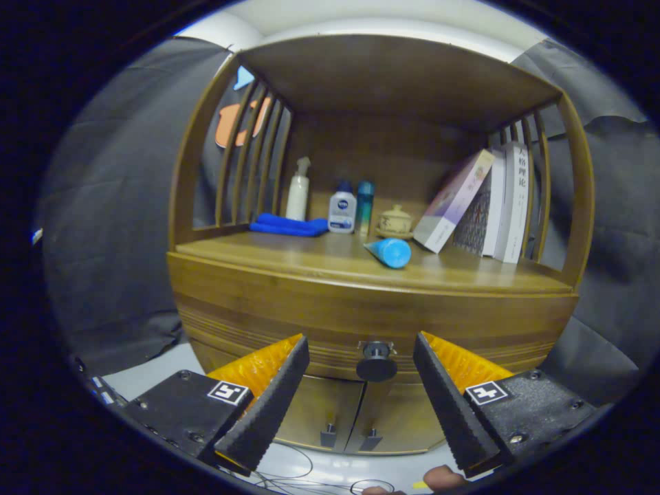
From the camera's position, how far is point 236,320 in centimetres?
21.6

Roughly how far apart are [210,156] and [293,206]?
0.80 metres

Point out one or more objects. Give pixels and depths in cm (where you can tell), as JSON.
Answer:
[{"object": "round dark knob", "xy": [376, 361]}, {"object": "blue tube", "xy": [390, 251], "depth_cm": 21.8}, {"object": "teal bottle", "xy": [365, 204], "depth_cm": 50.8}, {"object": "small lidded jar", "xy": [394, 221], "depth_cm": 44.0}, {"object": "folded blue cloth", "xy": [289, 224], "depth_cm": 42.4}, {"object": "countertop", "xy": [303, 258], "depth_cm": 24.3}]

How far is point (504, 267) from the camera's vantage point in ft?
0.83

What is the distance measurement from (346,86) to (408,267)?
432 millimetres

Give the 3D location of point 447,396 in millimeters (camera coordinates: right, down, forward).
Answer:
(47, 75, 64)

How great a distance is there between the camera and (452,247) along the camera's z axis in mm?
418

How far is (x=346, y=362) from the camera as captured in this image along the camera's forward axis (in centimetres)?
20.1

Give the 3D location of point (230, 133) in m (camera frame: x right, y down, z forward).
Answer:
(-0.186, -0.229, 0.311)

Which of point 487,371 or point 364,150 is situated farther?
point 364,150

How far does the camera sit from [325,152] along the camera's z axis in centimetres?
53.3

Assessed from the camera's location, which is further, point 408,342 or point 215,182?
point 215,182

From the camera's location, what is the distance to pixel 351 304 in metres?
0.19

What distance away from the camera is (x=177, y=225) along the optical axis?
0.24 m

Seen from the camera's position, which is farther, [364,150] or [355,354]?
[364,150]

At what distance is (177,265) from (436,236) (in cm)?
38.3

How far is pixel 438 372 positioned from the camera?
0.08 meters

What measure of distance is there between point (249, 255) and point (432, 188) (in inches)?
18.02
